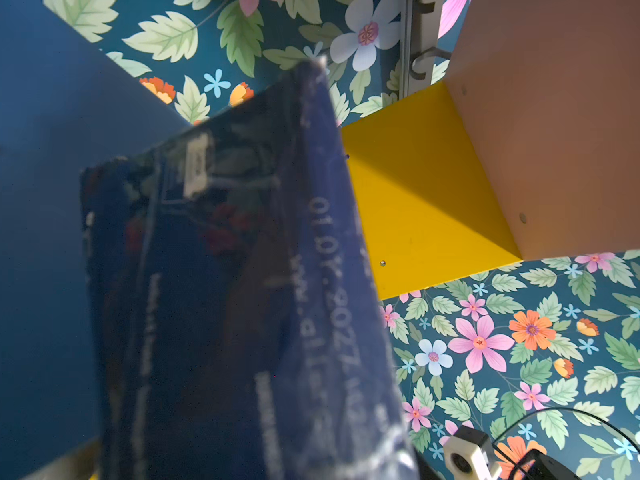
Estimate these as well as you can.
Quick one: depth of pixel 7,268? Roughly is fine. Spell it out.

Eight centimetres

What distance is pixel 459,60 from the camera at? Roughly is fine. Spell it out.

Twenty-eight centimetres

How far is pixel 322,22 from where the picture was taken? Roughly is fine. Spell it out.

Thirty-one centimetres

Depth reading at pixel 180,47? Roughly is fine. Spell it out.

Twenty-seven centimetres

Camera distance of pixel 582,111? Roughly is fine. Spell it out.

Eighteen centimetres

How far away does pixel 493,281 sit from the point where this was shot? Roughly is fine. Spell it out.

Eighty-one centimetres

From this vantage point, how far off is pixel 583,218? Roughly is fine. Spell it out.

Twenty centimetres

